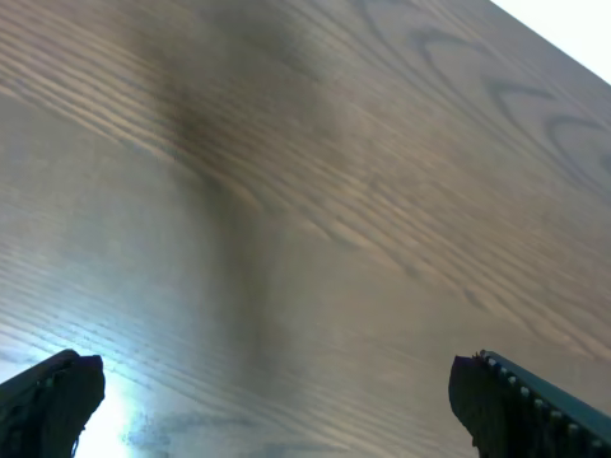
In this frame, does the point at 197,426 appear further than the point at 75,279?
Yes

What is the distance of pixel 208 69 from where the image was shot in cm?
37.9

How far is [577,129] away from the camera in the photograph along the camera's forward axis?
1.790 ft

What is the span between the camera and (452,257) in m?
0.461

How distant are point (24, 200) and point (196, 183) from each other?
0.454ft

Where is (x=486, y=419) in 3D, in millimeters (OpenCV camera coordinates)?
(40, 42, 94)

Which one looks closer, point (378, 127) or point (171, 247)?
point (171, 247)

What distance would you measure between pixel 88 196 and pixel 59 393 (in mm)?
288

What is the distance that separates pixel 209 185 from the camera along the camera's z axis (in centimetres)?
37.1

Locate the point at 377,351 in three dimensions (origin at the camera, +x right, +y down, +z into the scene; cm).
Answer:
(7.1, 12.3, 42.0)

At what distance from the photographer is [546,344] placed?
0.500 metres

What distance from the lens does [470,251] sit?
470mm

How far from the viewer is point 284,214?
1.297 ft

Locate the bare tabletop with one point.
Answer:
(252,191)

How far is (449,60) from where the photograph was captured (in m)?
0.481

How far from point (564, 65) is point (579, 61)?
1.08 inches

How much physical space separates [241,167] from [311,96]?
0.105m

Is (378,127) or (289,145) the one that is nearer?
(289,145)
